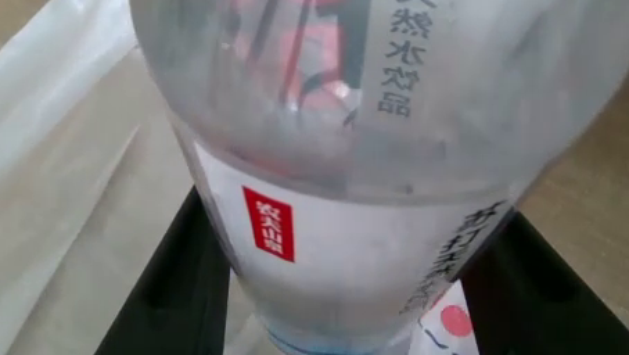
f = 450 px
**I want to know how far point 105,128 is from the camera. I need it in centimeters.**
22.9 cm

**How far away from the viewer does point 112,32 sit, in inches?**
9.0 in

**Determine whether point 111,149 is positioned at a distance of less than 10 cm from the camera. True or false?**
False

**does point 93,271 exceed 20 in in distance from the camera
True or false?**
False

